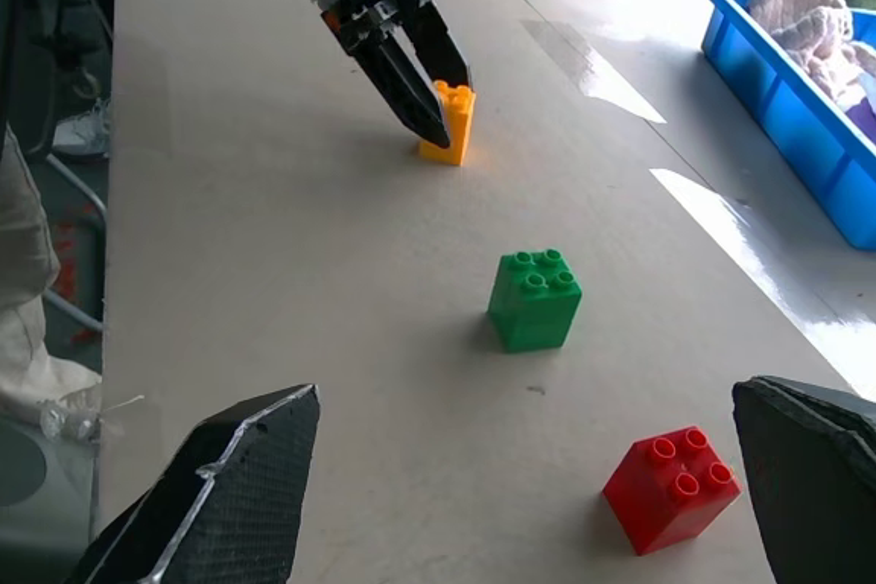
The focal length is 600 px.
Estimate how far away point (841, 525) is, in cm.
7.0
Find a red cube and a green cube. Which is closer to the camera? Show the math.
Red cube: at (671, 485), depth: about 21.1 cm
Green cube: at (536, 297), depth: about 27.3 cm
Depths: 21.1 < 27.3
Closer: red cube
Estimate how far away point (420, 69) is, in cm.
35.5
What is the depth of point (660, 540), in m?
0.224
